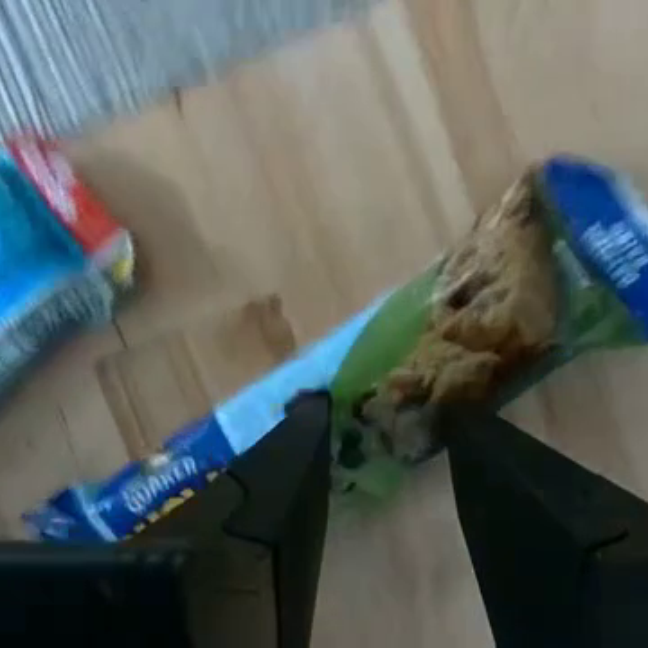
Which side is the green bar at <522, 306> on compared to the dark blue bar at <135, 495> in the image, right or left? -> right
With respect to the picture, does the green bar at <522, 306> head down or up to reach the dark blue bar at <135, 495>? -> down
